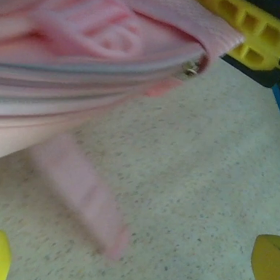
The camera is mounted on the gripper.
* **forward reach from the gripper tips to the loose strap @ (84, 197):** 0.095 m
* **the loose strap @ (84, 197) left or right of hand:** left
